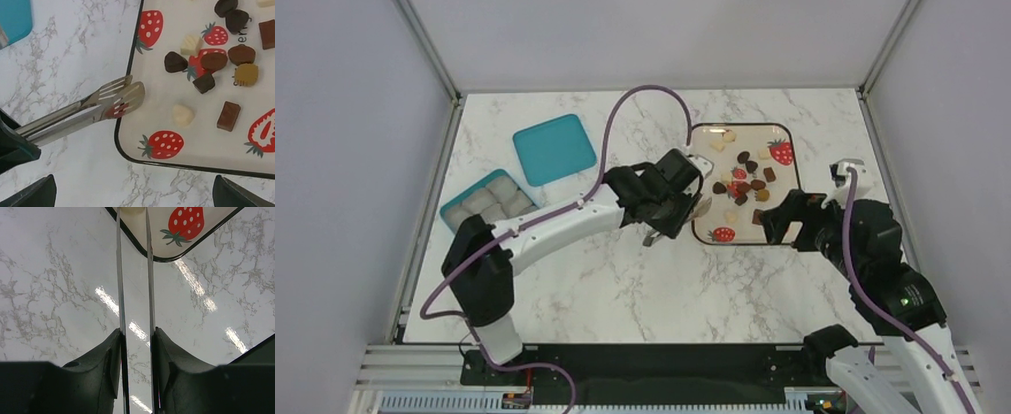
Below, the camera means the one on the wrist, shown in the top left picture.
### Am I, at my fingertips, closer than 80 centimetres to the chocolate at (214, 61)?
Yes.

